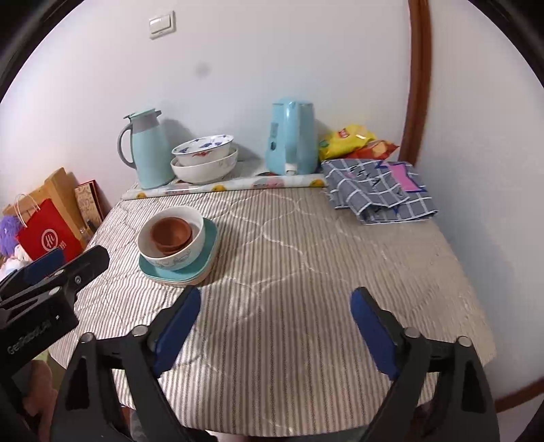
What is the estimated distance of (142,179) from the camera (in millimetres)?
526

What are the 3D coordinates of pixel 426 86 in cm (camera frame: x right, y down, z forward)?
(48.3, -46.8, 41.6)

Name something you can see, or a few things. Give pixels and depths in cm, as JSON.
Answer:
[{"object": "teal plates", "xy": [180, 272], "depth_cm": 30.9}]

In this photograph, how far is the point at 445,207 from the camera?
0.48 meters

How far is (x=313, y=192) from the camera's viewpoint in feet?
1.65

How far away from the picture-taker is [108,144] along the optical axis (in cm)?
55.2

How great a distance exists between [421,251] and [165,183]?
0.69 metres

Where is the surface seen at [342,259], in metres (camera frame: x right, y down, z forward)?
(0.114, 0.048, 0.349)

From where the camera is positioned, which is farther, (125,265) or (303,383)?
(125,265)

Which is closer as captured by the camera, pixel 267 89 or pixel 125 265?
pixel 125 265

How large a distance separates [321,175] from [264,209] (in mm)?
173

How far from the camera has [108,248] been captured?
0.38m

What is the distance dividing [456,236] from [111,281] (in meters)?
0.85

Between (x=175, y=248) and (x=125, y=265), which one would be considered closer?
(x=175, y=248)

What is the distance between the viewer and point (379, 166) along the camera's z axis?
45.5 centimetres

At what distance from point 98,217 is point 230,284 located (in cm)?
81.4

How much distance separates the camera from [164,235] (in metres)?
0.32

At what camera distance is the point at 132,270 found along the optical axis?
338 mm
